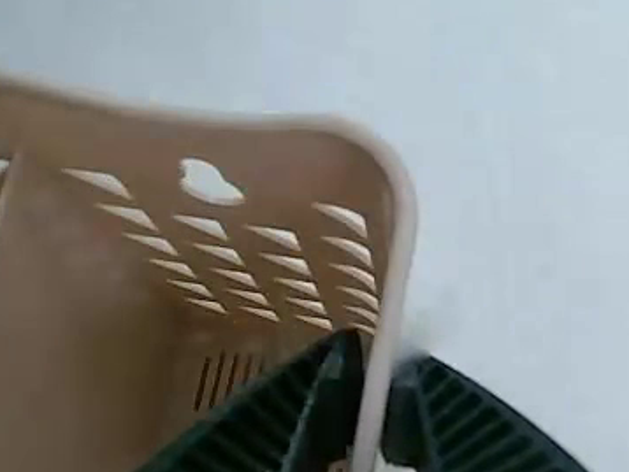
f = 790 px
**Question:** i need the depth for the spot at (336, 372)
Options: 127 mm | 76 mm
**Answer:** 127 mm

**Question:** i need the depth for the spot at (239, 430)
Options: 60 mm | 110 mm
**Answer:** 110 mm

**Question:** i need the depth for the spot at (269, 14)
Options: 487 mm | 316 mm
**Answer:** 316 mm

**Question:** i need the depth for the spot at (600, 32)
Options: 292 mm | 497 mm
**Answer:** 292 mm

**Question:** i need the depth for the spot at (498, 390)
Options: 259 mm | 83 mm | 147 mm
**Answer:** 259 mm

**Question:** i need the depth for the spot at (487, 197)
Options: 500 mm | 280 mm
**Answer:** 280 mm

